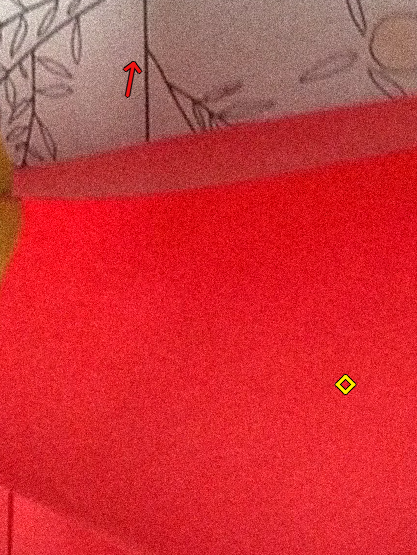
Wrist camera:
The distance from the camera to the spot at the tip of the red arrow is 11.9 cm.
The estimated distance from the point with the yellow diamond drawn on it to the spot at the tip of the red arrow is 6.1 cm.
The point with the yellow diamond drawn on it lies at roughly 12.2 cm from the camera.
